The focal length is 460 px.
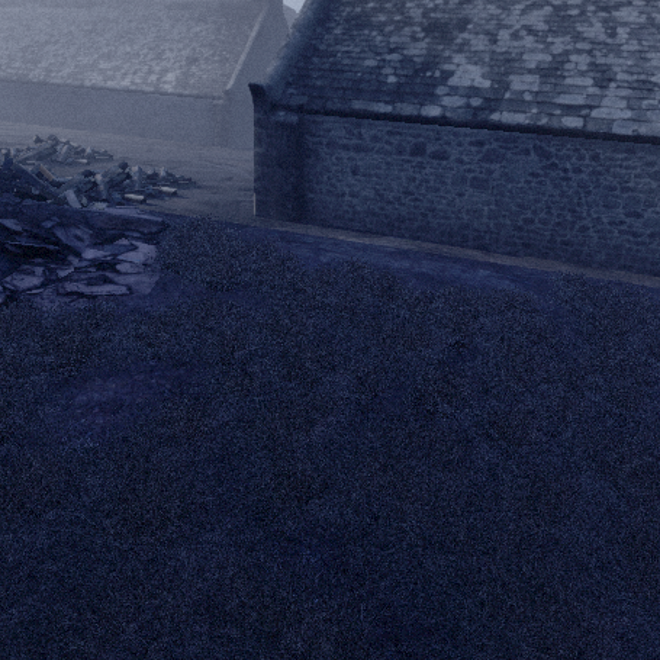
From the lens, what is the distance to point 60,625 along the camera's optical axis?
247 cm

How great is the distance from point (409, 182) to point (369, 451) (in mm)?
9240

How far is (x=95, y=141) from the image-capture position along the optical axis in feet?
93.2

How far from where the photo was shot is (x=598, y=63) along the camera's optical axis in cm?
1042

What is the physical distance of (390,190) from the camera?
39.3 feet

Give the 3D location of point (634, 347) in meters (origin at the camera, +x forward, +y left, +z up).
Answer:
(6.22, -4.17, -0.24)

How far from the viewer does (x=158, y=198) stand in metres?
14.7

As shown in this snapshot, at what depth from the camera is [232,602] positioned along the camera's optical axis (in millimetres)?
2636

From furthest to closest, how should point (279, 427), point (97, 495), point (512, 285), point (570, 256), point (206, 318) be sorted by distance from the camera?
point (570, 256) → point (512, 285) → point (206, 318) → point (279, 427) → point (97, 495)

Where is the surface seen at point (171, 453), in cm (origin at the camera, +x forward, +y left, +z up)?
(376, 127, -100)

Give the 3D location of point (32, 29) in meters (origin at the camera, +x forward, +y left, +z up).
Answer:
(37.28, 22.87, 23.09)

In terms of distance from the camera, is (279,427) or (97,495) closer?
(97,495)

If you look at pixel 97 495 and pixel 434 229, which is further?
pixel 434 229

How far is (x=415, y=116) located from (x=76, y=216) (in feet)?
25.8

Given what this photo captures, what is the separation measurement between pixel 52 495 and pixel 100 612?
3.25 ft

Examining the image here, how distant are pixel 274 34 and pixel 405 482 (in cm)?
3670

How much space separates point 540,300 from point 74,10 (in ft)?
145

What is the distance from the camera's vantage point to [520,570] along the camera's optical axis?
2.83 m

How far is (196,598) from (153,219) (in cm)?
966

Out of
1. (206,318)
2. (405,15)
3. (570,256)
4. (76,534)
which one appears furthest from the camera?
(405,15)

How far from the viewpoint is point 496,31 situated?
37.6 feet

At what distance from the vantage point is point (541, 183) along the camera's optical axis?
10636mm
